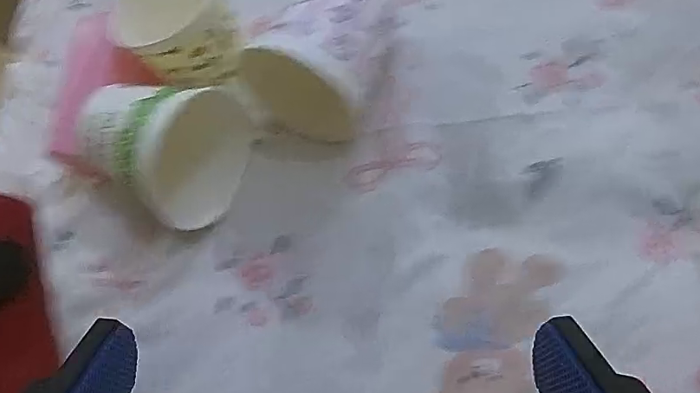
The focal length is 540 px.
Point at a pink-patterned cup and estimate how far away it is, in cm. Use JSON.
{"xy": [314, 68], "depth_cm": 22.9}
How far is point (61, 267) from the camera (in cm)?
30.2
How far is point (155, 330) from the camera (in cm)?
26.1
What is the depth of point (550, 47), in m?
0.26
